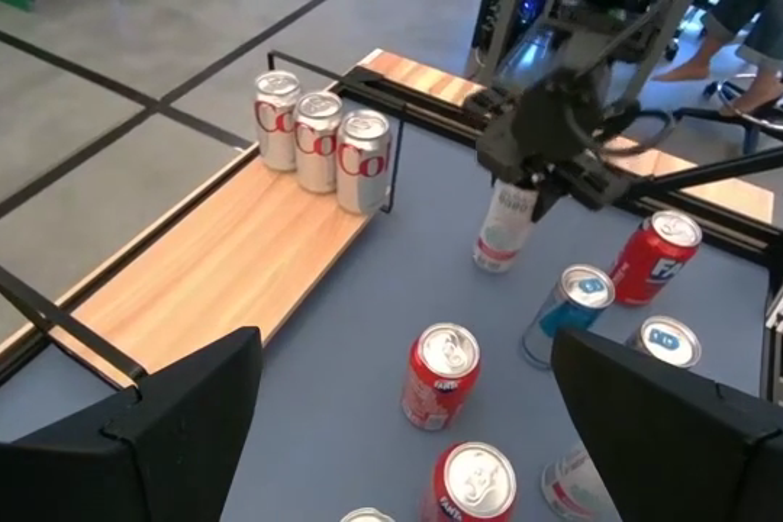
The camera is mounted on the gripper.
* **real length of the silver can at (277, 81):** 127 mm
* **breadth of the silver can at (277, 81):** 49 mm
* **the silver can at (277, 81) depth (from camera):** 592 mm
